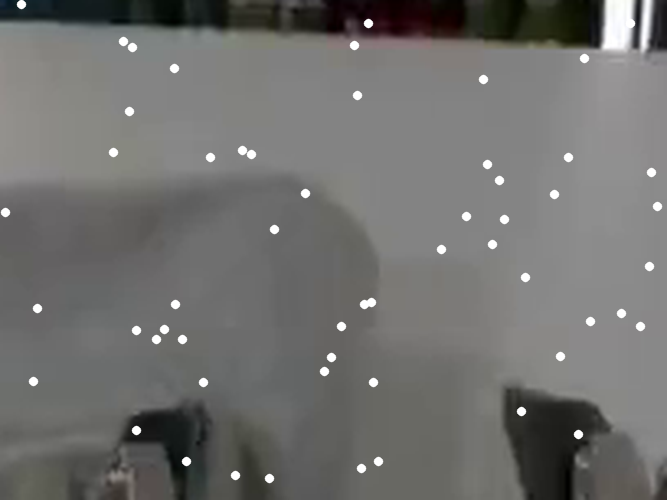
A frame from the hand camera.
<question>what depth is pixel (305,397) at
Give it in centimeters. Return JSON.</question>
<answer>{"estimate_cm": 29.4}</answer>
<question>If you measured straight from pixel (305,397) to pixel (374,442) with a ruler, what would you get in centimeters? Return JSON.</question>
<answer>{"estimate_cm": 2.4}</answer>
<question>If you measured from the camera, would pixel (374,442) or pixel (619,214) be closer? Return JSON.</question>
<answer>{"estimate": "pixel (374,442)"}</answer>
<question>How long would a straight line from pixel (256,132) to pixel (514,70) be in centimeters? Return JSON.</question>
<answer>{"estimate_cm": 12.5}</answer>
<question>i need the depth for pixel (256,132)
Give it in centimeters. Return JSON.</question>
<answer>{"estimate_cm": 43.4}</answer>
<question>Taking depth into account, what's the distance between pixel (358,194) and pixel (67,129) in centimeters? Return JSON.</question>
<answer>{"estimate_cm": 13.6}</answer>
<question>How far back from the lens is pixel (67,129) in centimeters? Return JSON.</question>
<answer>{"estimate_cm": 44.7}</answer>
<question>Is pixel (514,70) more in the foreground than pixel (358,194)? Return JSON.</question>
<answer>{"estimate": false}</answer>
